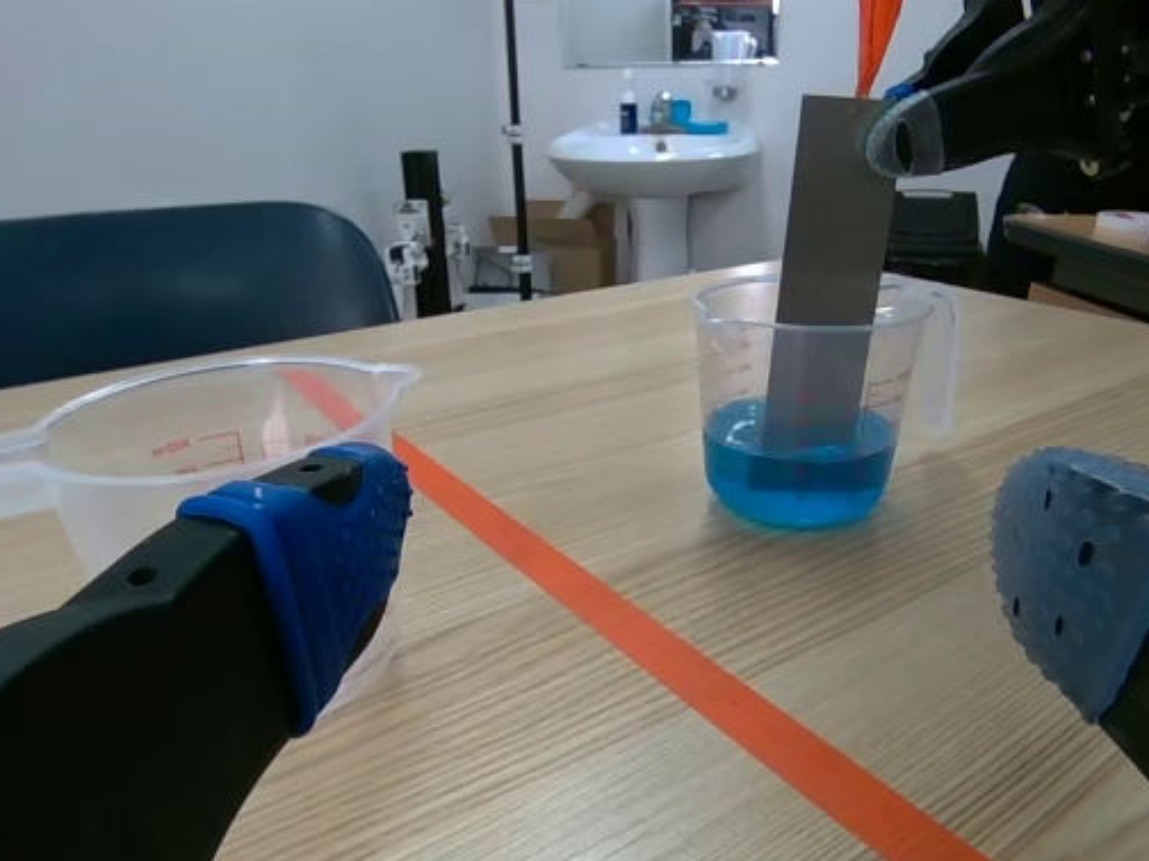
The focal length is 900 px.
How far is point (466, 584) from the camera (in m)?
0.323
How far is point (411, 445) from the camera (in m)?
0.447
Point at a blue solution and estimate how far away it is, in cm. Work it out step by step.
Pixel: (819, 484)
Endpoints: (705, 455), (888, 477)
Size in pixels = sqrt((888 - 705)^2 + (477 - 455)^2) = 184 px
Real size ≈ 7.4 cm
Distance = focal length * real size / size in pixels = 900 * 7.4 / 184 = 36.2 cm
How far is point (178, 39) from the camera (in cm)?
190.7
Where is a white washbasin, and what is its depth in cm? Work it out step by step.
Pixel: (605, 162)
Endpoints: (552, 160), (753, 160)
Size in pixels = 753 - 552 = 201 px
Real size ≈ 57.7 cm
Distance = focal length * real size / size in pixels = 900 * 57.7 / 201 = 258.4 cm
